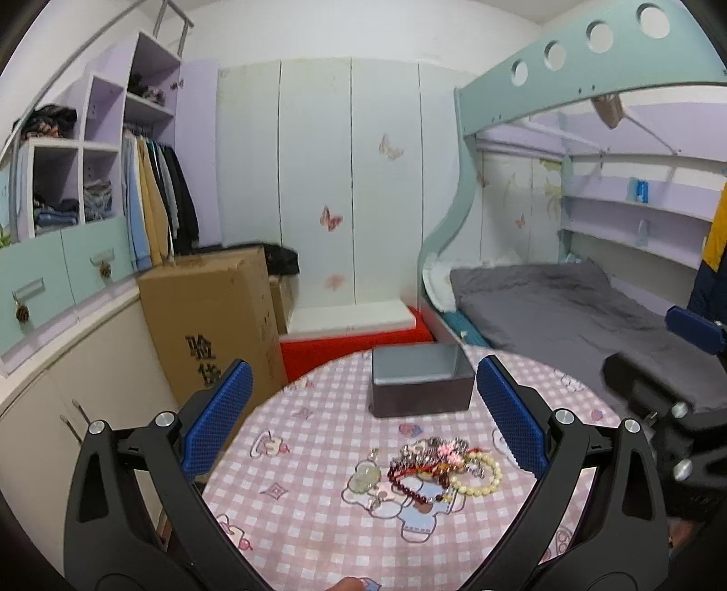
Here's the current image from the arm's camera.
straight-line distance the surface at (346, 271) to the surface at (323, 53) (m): 1.29
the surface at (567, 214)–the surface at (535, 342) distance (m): 1.32
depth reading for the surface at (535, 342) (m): 0.86
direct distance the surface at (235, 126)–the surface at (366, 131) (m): 0.73
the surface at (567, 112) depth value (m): 1.35
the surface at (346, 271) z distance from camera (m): 1.57
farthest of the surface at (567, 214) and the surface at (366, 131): surface at (567, 214)
